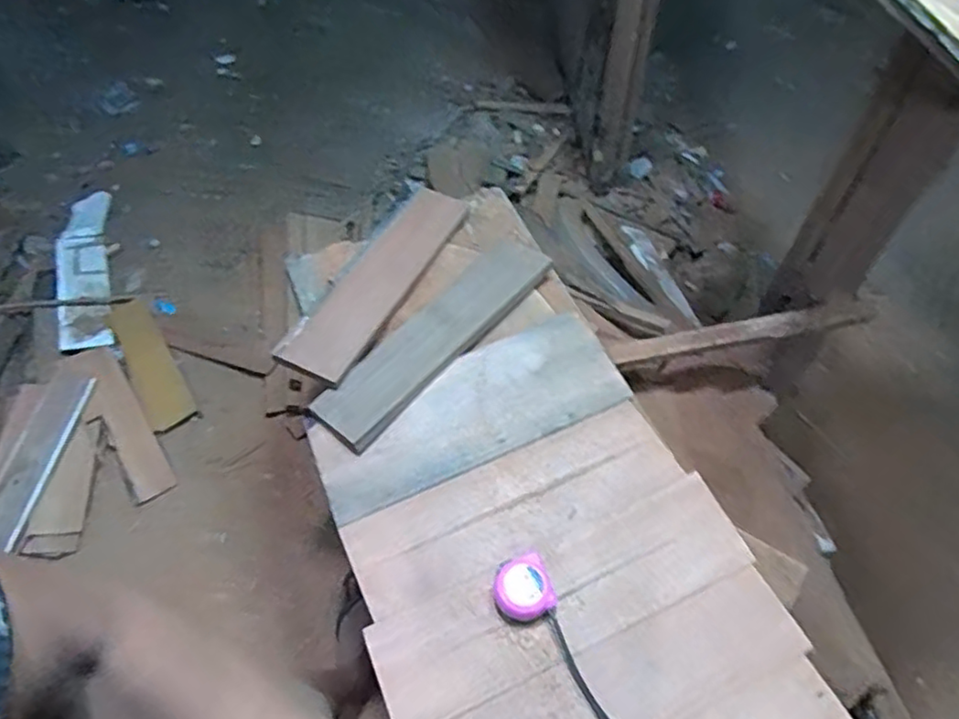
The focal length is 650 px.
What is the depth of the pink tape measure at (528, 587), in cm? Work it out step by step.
Opposite edges: (509, 560), (534, 621)
Physical size: about 7.6 cm
Size in pixels = sqrt((534 - 509)^2 + (621 - 560)^2) = 66 px
Distance = focal length * physical size / size in pixels = 650 * 7.6 / 66 = 74.8 cm
